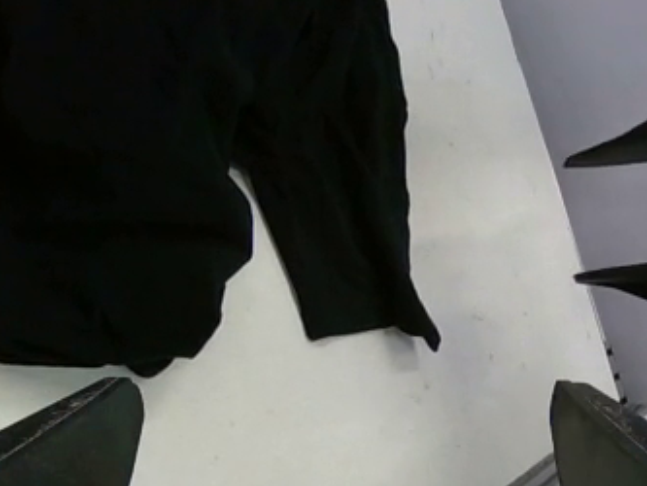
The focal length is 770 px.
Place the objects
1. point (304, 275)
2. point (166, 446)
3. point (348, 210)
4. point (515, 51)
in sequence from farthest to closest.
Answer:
1. point (515, 51)
2. point (348, 210)
3. point (304, 275)
4. point (166, 446)

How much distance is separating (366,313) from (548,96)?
488 mm

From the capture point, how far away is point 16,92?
0.358m

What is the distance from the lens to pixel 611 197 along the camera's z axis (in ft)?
2.853

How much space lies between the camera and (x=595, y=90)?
0.873m

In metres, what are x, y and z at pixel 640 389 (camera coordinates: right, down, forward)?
(0.379, 0.175, 0.878)

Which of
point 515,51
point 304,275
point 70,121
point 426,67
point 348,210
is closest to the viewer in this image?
point 70,121

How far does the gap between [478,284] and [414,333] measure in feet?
0.428

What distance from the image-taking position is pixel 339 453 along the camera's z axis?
0.496m

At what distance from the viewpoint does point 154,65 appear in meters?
0.386

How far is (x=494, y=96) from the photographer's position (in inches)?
31.18

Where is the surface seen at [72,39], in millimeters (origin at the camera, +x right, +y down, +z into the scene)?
(-116, -93, 369)

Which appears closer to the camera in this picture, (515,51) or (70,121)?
(70,121)

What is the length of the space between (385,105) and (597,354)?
386 mm

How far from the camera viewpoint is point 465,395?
24.14 inches

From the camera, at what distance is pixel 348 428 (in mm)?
509

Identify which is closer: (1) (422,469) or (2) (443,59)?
(1) (422,469)

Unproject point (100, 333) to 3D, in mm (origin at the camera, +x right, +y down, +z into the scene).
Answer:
(-107, 44, 371)

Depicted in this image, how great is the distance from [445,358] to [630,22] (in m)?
0.473

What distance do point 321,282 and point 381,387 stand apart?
3.56 inches

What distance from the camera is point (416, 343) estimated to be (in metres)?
0.587

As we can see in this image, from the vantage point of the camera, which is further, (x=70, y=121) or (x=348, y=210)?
(x=348, y=210)

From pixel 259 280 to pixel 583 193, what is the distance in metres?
0.535
